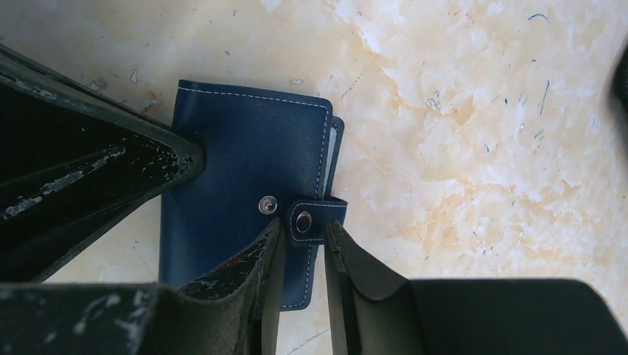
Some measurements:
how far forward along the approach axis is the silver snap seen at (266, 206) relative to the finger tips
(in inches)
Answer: 0.2 in
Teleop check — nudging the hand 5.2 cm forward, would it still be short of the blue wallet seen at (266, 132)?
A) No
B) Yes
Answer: A
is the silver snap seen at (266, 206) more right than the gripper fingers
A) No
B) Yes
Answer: A
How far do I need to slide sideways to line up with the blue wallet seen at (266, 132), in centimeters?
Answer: Left 1.7 cm
